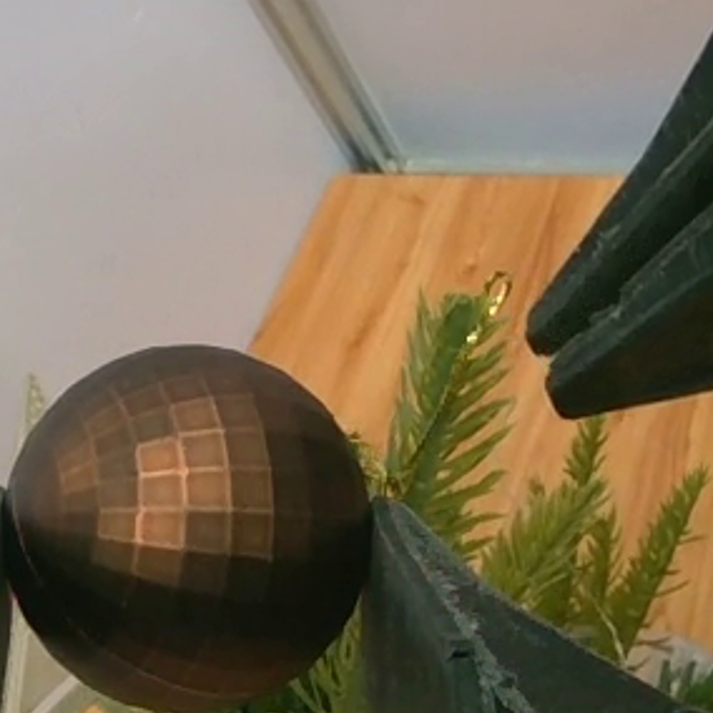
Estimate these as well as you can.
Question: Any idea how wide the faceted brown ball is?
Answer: 43 mm

